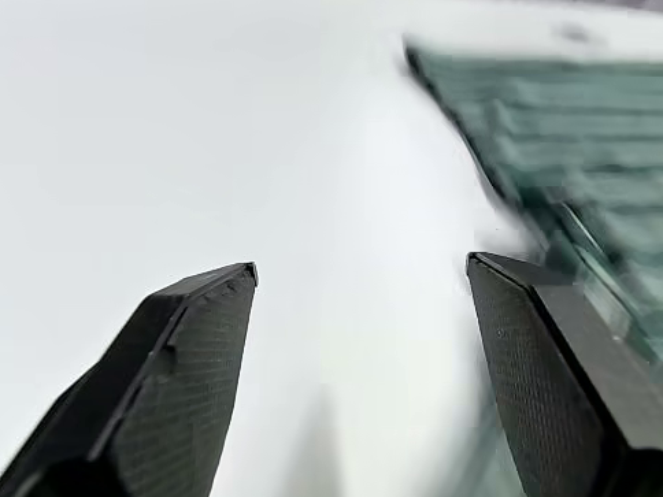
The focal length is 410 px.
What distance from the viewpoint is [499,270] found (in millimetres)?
82

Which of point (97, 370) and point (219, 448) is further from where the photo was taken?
point (219, 448)

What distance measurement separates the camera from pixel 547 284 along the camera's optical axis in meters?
0.072

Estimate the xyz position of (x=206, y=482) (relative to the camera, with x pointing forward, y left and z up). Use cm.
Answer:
(7.3, 2.2, -4.1)

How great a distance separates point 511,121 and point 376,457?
255mm

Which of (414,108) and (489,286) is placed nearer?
(489,286)

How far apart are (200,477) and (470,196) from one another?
21.5cm

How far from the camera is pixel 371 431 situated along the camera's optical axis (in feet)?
0.467

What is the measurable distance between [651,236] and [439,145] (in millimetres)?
131

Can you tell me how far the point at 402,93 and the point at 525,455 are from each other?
0.293 meters

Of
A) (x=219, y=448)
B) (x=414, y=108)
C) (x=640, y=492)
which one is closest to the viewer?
(x=640, y=492)

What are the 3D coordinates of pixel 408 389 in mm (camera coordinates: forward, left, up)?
(155, -29, -53)

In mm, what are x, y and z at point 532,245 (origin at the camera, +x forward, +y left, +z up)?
(221, -107, 1)

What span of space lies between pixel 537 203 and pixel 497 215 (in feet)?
0.081

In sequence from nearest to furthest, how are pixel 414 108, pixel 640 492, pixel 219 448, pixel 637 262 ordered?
1. pixel 640 492
2. pixel 219 448
3. pixel 637 262
4. pixel 414 108

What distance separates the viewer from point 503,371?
0.082 meters

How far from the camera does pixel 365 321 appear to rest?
0.568 ft

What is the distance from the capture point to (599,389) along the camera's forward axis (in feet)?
0.174

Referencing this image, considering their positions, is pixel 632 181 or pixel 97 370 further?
pixel 632 181

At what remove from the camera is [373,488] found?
13.0cm

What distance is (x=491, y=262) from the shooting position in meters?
0.087

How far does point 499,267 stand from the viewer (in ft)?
0.271
